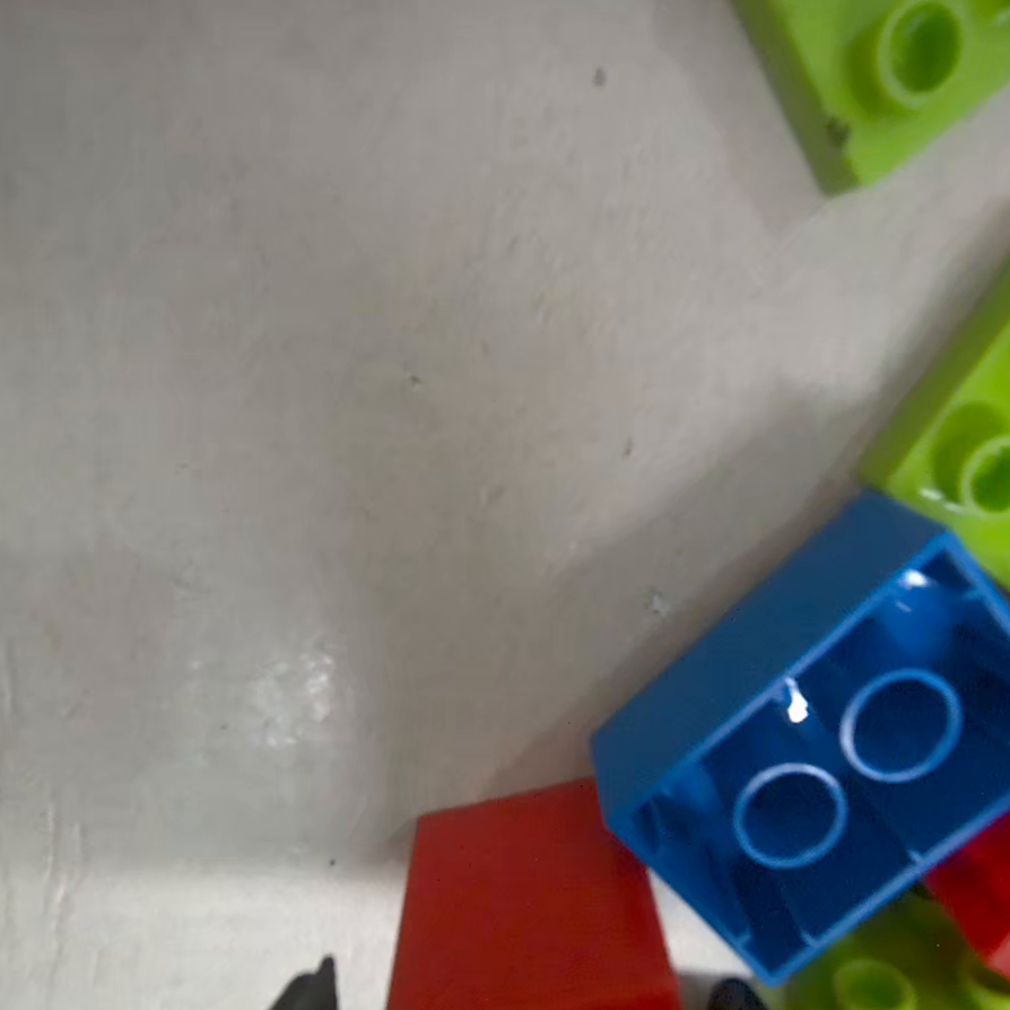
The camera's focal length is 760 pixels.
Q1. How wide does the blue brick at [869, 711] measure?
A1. About 48 millimeters.

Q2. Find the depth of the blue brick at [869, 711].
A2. About 91 millimeters.

